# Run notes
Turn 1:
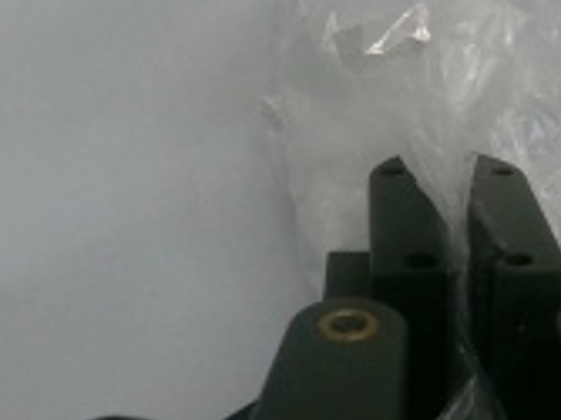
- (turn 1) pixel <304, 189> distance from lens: 5.0 inches
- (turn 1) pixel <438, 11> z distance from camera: 5.3 inches
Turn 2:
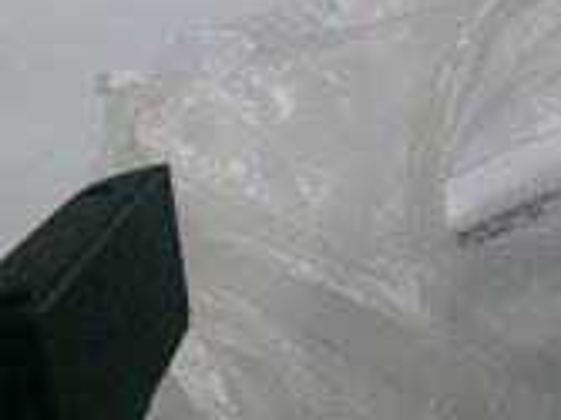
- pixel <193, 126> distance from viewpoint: 10.0 inches
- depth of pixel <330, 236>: 9.0 inches
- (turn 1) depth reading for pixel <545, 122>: 5.2 inches
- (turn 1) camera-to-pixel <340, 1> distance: 5.3 inches
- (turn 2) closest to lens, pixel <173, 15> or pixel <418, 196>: pixel <418, 196>
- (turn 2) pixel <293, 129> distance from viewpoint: 10.1 inches
